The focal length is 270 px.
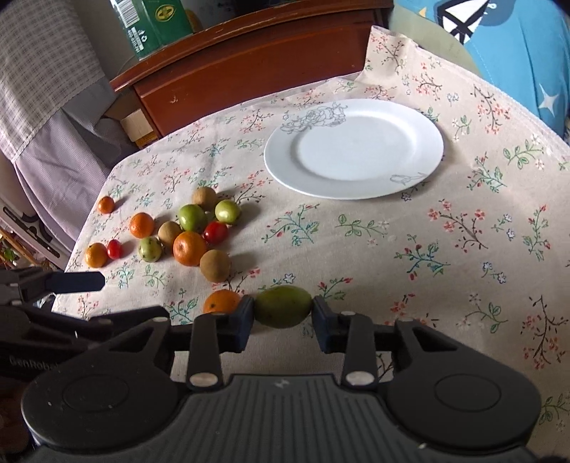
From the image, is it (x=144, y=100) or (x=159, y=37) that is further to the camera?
(x=144, y=100)

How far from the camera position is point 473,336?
0.436 feet

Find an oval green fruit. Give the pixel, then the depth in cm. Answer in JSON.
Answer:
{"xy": [283, 306], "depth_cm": 13.1}

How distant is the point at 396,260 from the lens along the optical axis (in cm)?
18.7

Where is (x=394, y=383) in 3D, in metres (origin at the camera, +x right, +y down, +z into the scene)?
(0.027, 0.034, 0.053)

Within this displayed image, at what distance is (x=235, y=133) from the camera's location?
1.257ft

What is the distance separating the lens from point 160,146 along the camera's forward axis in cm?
44.3

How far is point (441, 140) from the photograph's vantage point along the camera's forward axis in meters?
0.235

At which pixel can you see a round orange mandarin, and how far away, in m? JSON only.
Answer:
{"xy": [221, 302], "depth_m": 0.177}

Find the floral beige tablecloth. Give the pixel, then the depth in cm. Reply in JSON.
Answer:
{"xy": [445, 257], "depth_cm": 17.5}

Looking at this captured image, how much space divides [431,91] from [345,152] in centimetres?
15.2

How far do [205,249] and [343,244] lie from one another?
123mm

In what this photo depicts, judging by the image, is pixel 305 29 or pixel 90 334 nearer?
pixel 90 334

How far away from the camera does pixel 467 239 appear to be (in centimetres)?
17.6

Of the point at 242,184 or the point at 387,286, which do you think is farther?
the point at 242,184

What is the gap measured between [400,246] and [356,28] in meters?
0.368

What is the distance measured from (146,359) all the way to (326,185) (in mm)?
217

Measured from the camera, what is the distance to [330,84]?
15.19 inches

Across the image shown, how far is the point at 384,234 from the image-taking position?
0.673ft

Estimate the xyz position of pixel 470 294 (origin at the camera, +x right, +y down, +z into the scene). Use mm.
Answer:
(134, 39, 151)
